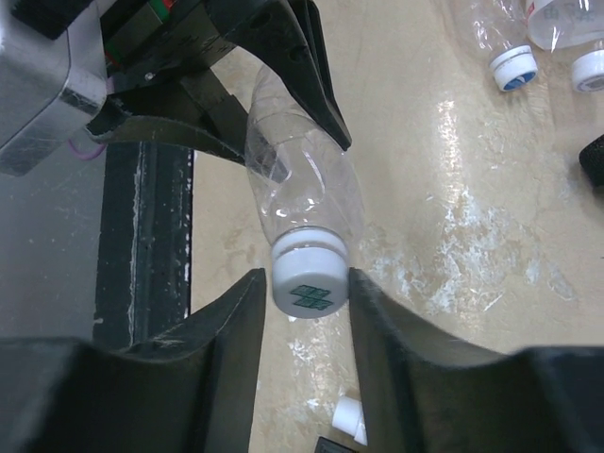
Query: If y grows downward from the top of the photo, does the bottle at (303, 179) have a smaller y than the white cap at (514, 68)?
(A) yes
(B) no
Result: B
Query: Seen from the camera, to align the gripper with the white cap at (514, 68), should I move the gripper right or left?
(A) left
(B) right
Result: B
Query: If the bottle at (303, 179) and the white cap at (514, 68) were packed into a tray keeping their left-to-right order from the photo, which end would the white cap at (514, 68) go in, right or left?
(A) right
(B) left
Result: A
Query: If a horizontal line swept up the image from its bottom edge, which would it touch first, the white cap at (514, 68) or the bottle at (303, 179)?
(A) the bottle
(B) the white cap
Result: A
